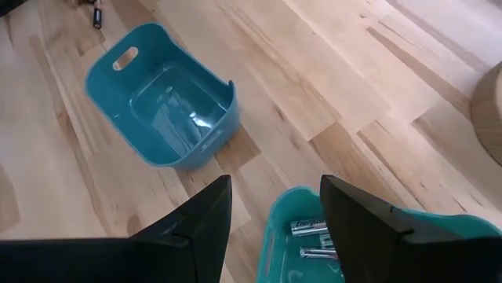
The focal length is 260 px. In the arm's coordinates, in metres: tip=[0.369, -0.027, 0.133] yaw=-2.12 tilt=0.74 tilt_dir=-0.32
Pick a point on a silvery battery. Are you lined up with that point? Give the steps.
Silvery battery: at (307, 227)
Where the gripper would land if lowered straight down: (296, 209)
Offset right in the picture ≈ 0.008 m
Offset up in the picture ≈ -0.013 m
Picture right, in the arm's axes = (cos(yaw), sin(yaw)) = (cos(-2.12), sin(-2.12)) = (-0.522, -0.853)
Picture up, in the arm's axes = (-sin(yaw), cos(yaw)) = (0.853, -0.522)
Move = offset right × picture right + offset up × picture up = 0.008 × (-0.522, -0.853) + (-0.013) × (0.853, -0.522) = (-0.015, 0.000) m
New position = tip + move = (0.369, -0.027) + (-0.015, 0.000) = (0.354, -0.027) m
Distance to move = √((-0.015)² + 0.000²) = 0.015 m
Lined up (within 0.02 m)? 0.015 < 0.02, so yes
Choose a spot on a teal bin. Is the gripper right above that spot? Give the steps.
Teal bin: at (166, 102)
Where the gripper would land if lowered straight down: (296, 209)
Offset right in the picture ≈ -0.147 m
Offset up in the picture ≈ 0.128 m
Picture right, in the arm's axes = (cos(yaw), sin(yaw)) = (cos(-2.12), sin(-2.12)) = (-0.522, -0.853)
Picture up, in the arm's axes = (-sin(yaw), cos(yaw)) = (0.853, -0.522)
Move = offset right × picture right + offset up × picture up = -0.147 × (-0.522, -0.853) + 0.128 × (0.853, -0.522) = (0.186, 0.059) m
New position = tip + move = (0.369, -0.027) + (0.186, 0.059) = (0.555, 0.032) m
Distance to move = √(0.186² + 0.059²) = 0.195 m
Lined up (within 0.02 m)? 0.195 ≥ 0.02, so no
